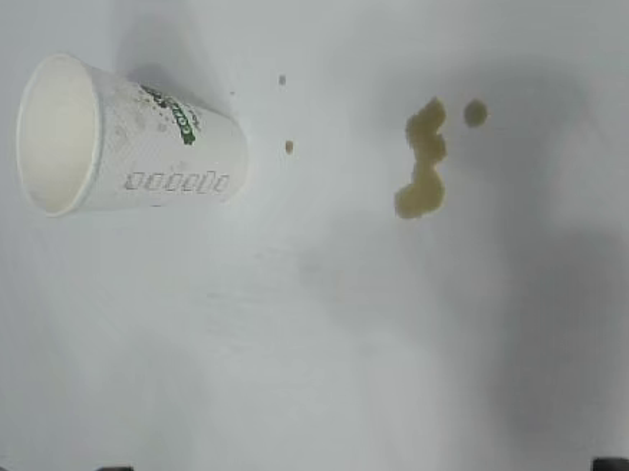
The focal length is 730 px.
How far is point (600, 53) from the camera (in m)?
0.321
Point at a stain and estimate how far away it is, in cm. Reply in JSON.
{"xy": [420, 197], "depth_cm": 38.6}
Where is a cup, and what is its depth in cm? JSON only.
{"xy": [104, 140], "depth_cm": 37.5}
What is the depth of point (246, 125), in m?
0.465
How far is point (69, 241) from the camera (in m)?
0.612
